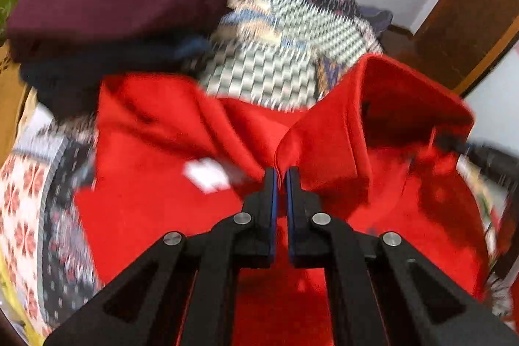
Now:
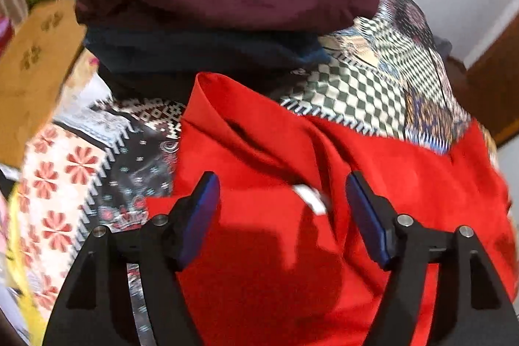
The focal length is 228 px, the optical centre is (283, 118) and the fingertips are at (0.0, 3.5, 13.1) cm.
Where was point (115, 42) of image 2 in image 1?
[40, 74]
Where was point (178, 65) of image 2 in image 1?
[89, 81]
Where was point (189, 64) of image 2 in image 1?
[96, 78]
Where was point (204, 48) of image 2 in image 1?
[99, 63]
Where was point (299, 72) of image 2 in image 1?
[193, 63]
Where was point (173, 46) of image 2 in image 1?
[78, 67]
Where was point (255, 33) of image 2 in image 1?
[129, 41]
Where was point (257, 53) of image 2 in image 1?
[139, 56]
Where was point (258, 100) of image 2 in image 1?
[151, 93]
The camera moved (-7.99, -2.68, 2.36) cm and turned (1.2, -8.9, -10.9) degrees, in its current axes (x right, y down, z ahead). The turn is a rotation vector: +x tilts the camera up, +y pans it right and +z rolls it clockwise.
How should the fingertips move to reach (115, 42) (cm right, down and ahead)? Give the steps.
Match in image 1: (40, 74)
Lens distortion: too large to triangulate
Depth ≈ 14.6 cm
Right of the camera ≈ -14.2 cm
Down from the camera ≈ -6.5 cm
From the fingertips = (right, down, depth) - fingertips = (-14.2, -6.5, 14.6) - (0.0, 3.5, 13.1) = (-14.2, -10.0, 1.5) cm
Would closing now pinch that exact spot? no
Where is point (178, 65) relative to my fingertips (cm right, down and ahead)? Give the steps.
Match in image 1: (89, 81)
Lens distortion: too large to triangulate
Depth ≈ 18.8 cm
Right of the camera ≈ -9.6 cm
Down from the camera ≈ -4.8 cm
From the fingertips = (right, down, depth) - fingertips = (-9.6, -4.8, 18.8) - (0.0, 3.5, 13.1) = (-9.6, -8.3, 5.7) cm
Would closing now pinch that exact spot? no
